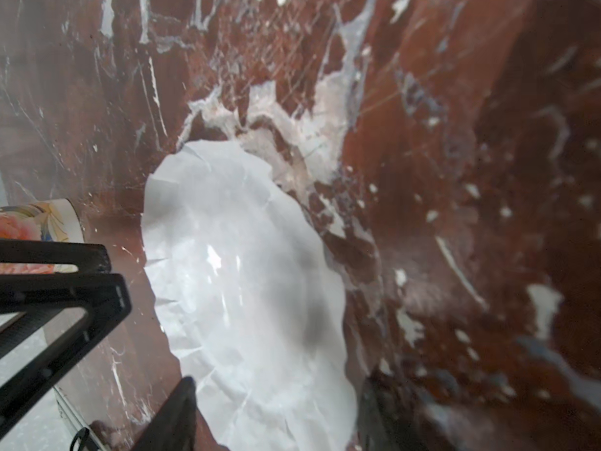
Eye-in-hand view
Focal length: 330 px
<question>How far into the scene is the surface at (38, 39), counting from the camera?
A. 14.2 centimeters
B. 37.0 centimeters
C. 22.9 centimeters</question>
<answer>C.</answer>
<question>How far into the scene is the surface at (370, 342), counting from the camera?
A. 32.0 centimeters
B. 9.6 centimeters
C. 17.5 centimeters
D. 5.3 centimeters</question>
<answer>B.</answer>
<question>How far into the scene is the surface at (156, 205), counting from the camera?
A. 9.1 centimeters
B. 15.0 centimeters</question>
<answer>B.</answer>
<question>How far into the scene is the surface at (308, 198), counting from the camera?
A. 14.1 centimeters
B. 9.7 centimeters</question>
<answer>B.</answer>
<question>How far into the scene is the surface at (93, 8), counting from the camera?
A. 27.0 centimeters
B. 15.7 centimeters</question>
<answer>B.</answer>
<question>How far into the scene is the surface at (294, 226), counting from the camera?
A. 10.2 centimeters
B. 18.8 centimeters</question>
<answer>A.</answer>
